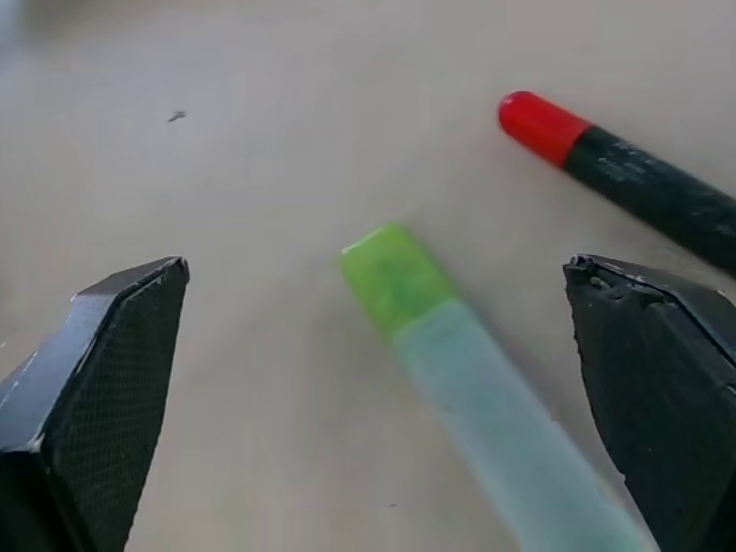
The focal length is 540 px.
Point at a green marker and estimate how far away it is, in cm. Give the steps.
Position in the image: (525, 462)
Edge pixels: (452, 437), (524, 380)
Size in pixels = sqrt((524 - 452)^2 + (437 - 380)^2) = 92 px
Physical size ≈ 2.0 cm
Distance = focal length * physical size / size in pixels = 540 * 2.0 / 92 = 11.7 cm
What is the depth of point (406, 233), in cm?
14.8
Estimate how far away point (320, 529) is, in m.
0.111
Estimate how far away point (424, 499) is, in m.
0.109
